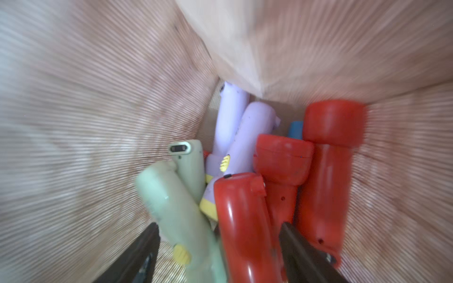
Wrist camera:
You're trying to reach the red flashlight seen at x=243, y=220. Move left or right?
right
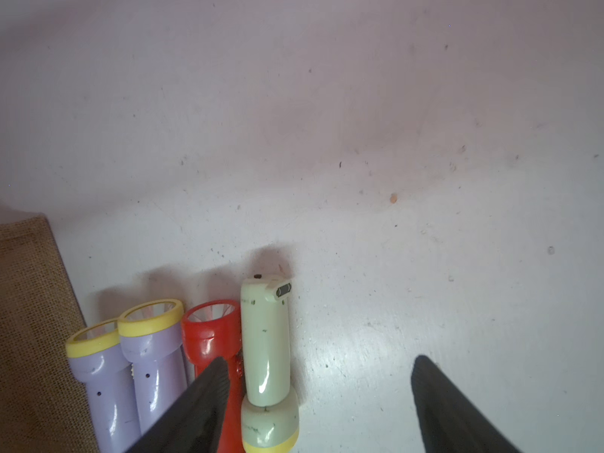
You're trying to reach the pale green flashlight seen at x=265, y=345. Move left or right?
left
